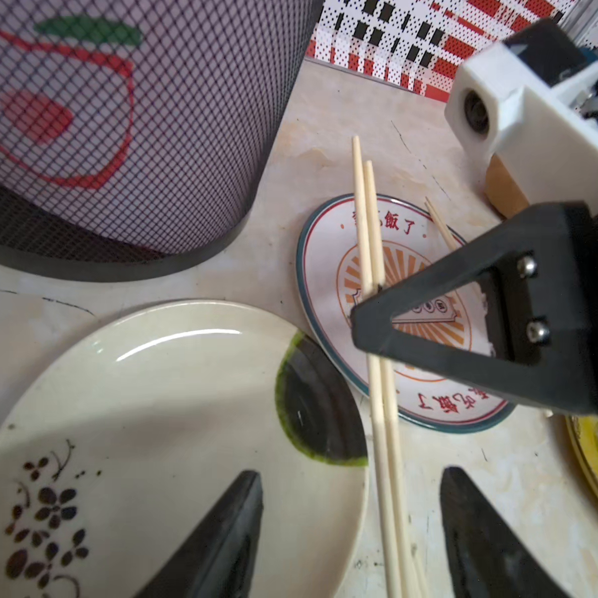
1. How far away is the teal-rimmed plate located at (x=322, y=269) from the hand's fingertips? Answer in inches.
6.6 in
